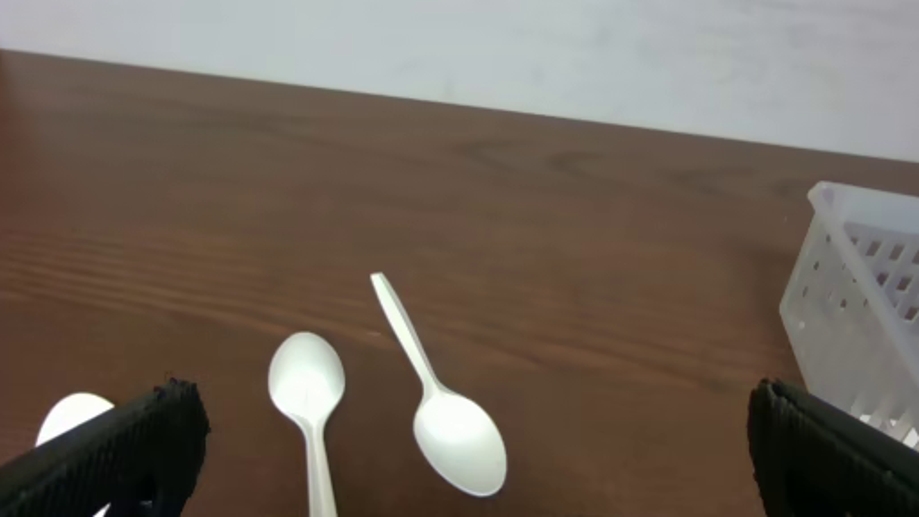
Suppose the white container at column 882, row 305 gets nudged to the right in the picture; would it end up more centred?
(1) no (2) yes

1

Between the white container at column 882, row 305 and the image centre, which has the smaller pixel x-coordinate, the object or the centre?
(1) the centre (2) the object

1

